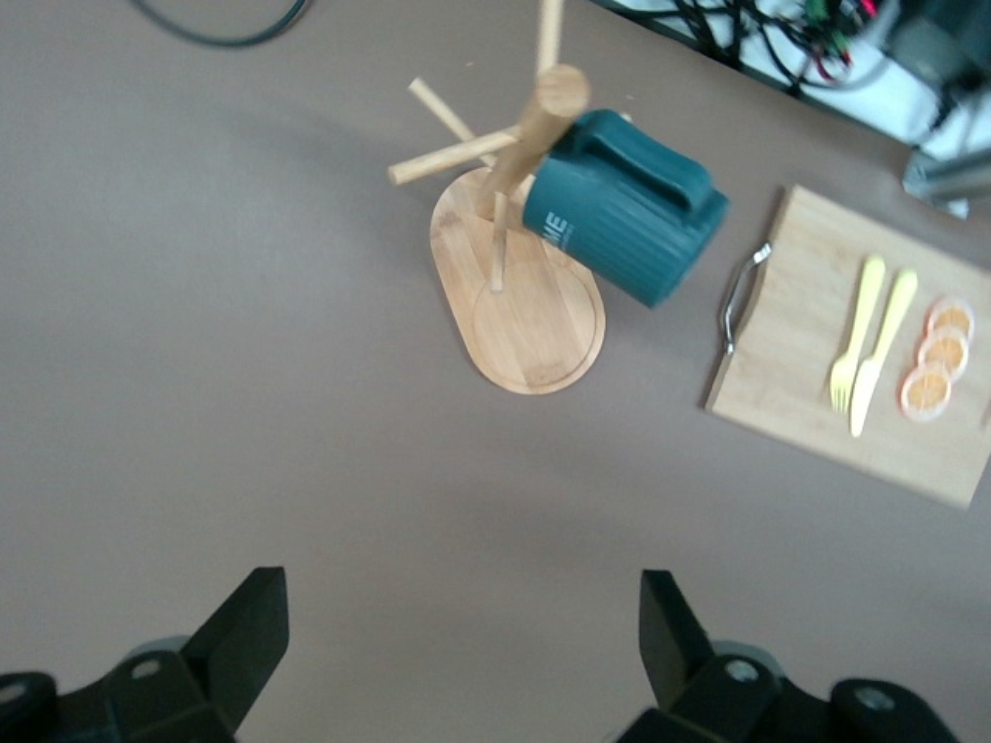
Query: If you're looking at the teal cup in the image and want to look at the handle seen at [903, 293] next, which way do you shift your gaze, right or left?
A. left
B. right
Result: B. right
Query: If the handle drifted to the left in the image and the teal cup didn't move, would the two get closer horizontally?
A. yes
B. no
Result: A. yes
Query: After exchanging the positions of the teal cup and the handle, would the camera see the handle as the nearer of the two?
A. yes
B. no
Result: A. yes
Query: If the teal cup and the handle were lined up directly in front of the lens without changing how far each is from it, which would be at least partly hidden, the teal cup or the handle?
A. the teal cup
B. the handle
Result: B. the handle
